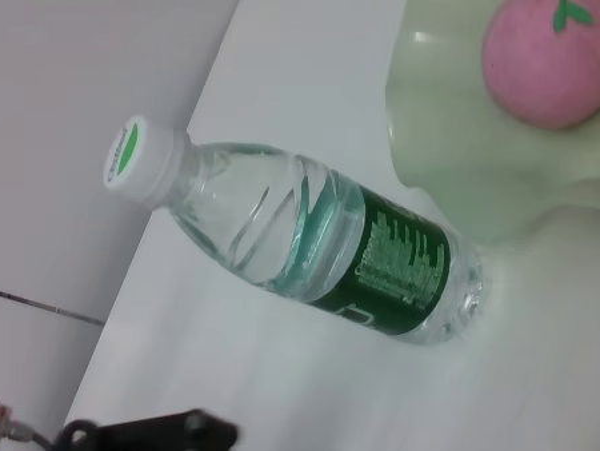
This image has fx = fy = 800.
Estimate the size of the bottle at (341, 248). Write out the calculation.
True size ≈ 18.0 cm
Endpoints: (112, 146), (475, 308)
Apparent size = sqrt((475 - 112)^2 + (308 - 146)^2) = 398 px
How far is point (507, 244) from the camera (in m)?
0.389
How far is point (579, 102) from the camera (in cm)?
34.8
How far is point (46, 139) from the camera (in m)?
0.701
